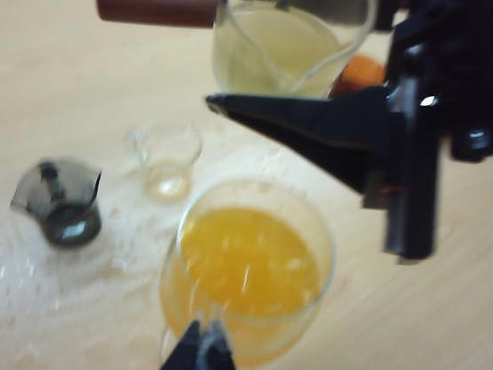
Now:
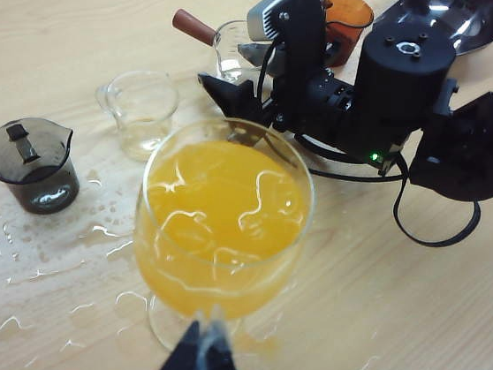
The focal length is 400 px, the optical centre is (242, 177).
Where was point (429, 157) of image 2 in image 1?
moved
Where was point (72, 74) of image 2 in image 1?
[102, 118]
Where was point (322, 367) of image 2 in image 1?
out of view
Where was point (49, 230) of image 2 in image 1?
[70, 264]
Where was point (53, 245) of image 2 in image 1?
[73, 278]
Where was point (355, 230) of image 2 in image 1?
[368, 278]
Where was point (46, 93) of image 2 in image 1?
[77, 134]
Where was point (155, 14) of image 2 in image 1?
[181, 66]
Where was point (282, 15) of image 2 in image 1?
moved
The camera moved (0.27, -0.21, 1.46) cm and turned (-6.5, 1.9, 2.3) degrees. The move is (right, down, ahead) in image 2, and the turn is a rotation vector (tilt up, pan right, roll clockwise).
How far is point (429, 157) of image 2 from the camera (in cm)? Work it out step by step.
Same point in image 1: it moved, so can't triangulate
Estimated depth: about 30.5 cm
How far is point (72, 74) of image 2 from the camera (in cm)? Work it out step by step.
Same point in image 1: (102, 118)
Lens distortion: small
With the camera's turn undone = (102, 118) rotated by (6.5, -1.9, -2.3) degrees = (80, 76)
Disparity in x = 80 - 72 = 8 px, too small to triangulate
Estimated depth: about 41.9 cm
